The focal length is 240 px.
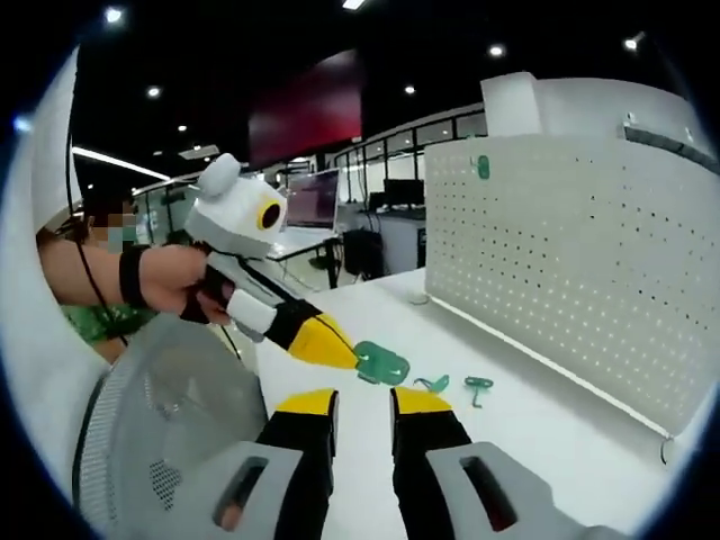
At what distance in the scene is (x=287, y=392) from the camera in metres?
0.312

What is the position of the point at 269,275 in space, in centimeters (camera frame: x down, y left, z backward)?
(-0.3, 8.3, -19.8)

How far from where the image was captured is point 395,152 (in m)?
4.736

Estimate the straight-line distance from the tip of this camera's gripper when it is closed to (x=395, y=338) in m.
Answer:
0.322

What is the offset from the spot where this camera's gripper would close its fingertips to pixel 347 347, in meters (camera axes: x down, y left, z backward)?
(-0.007, 0.023, -0.033)

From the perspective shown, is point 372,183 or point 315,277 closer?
point 315,277

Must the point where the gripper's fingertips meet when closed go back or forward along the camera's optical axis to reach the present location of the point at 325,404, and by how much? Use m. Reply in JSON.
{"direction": "back", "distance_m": 0.039}

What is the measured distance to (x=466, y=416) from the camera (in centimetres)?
25.2

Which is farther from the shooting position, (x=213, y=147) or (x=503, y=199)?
(x=213, y=147)

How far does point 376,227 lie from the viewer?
107.47 inches

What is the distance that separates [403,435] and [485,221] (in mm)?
416

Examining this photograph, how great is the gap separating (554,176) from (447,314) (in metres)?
0.365

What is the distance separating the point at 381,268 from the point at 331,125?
86.41 inches

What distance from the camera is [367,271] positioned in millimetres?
2817

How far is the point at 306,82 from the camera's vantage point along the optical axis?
0.598 m

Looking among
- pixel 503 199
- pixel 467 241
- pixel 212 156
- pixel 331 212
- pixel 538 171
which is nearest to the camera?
pixel 538 171

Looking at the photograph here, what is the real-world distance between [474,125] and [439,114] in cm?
83.0

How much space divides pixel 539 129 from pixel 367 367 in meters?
2.751

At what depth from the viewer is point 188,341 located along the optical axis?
0.241 m

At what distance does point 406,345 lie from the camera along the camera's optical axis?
16.30 inches

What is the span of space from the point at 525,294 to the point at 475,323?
0.143 meters

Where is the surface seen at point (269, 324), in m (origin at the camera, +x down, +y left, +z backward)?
(0.030, 0.061, -0.144)

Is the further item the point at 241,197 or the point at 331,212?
the point at 331,212

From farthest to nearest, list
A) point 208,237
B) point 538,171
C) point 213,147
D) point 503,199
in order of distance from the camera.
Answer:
point 213,147 → point 503,199 → point 538,171 → point 208,237

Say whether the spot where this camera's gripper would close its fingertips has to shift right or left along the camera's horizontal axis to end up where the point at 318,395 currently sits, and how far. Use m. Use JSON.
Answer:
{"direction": "left", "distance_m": 0.031}

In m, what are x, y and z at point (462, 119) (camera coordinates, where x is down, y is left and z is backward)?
(-2.626, -1.634, -3.050)

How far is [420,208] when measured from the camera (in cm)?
294.7
